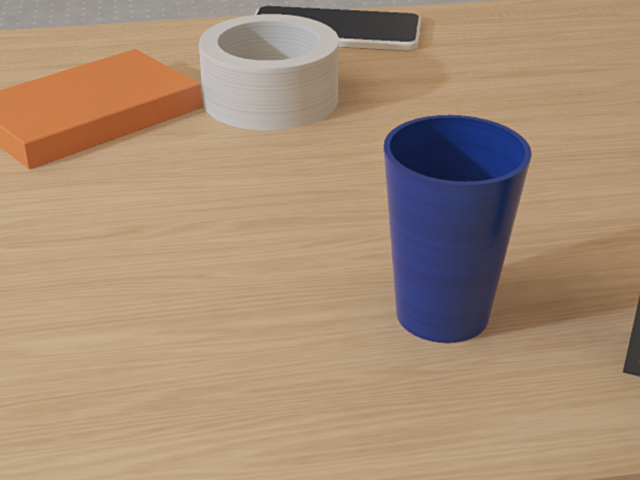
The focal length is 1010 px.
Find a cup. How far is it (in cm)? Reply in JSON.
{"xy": [451, 219], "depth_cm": 47.5}
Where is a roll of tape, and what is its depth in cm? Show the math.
Position in the image: (269, 83)
Edges: (201, 72), (337, 72)
Size in the image = 337 - 201 = 136 px
Actual size: about 9.9 cm
Distance = focal length * actual size / size in the image = 1010 * 9.9 / 136 = 73.5 cm
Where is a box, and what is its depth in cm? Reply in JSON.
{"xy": [91, 106], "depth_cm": 71.2}
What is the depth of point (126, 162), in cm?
68.6
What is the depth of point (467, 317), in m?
0.52
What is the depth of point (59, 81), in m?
0.75
